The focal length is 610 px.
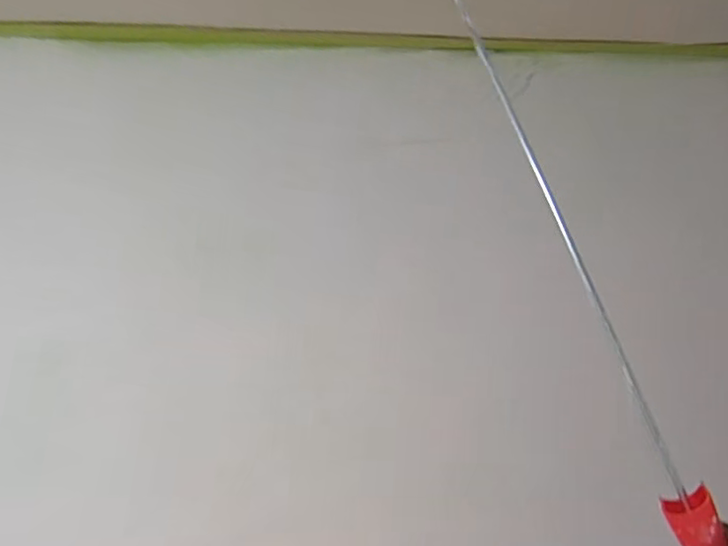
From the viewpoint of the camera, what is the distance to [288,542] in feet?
3.645

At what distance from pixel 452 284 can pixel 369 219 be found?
0.192m

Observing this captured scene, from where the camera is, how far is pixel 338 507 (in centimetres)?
111.0

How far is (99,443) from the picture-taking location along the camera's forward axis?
1205 mm

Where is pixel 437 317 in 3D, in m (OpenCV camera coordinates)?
(0.146, 0.082, 1.119)

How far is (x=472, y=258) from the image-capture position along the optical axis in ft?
3.546

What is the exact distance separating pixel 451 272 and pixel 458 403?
244 mm

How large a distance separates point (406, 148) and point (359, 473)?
1.928 ft

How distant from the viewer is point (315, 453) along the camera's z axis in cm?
114.2

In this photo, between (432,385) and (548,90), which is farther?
(432,385)

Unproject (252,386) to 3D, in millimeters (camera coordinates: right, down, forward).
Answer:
(-188, 211, 1180)

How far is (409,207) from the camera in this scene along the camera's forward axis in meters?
1.093

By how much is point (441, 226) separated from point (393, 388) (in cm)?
31.5

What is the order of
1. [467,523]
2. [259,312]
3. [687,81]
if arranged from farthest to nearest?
[259,312], [467,523], [687,81]

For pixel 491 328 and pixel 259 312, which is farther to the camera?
pixel 259 312

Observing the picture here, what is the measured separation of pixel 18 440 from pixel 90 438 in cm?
12.1

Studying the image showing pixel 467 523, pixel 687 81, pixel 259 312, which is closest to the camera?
pixel 687 81

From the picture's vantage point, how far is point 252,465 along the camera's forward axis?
1158 mm

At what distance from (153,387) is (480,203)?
68.5 centimetres

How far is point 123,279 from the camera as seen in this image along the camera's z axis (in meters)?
1.220

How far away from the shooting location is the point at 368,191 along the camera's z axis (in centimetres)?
110.9

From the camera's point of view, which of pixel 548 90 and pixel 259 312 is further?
pixel 259 312

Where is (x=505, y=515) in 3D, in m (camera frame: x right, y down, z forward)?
(0.260, 0.437, 1.048)
